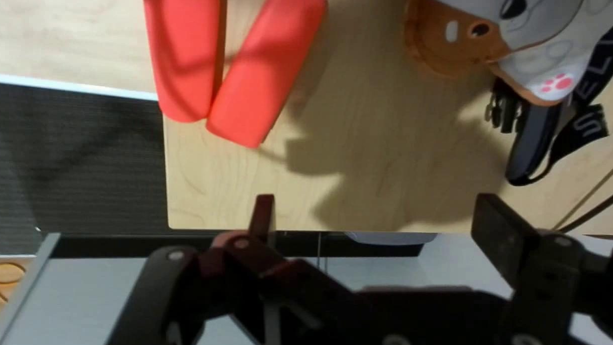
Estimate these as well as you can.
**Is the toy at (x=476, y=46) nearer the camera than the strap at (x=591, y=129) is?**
yes

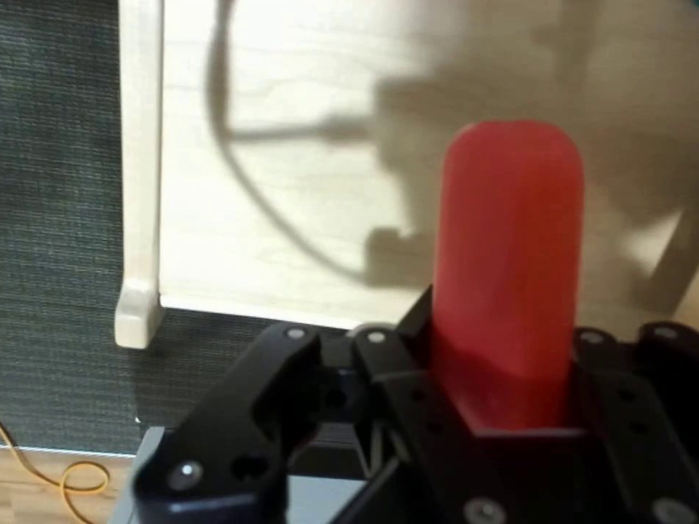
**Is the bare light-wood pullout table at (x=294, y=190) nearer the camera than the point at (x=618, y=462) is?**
no

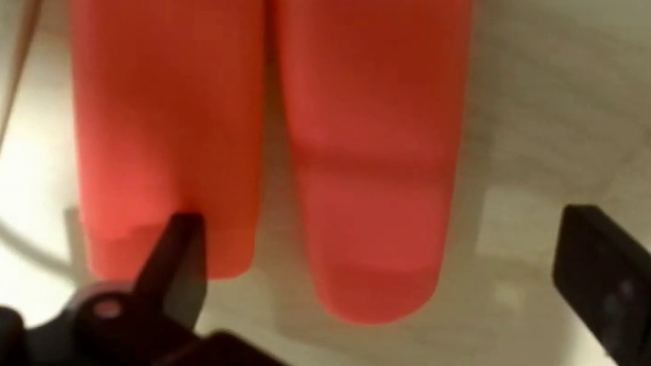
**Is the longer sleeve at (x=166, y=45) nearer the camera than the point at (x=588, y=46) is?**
yes

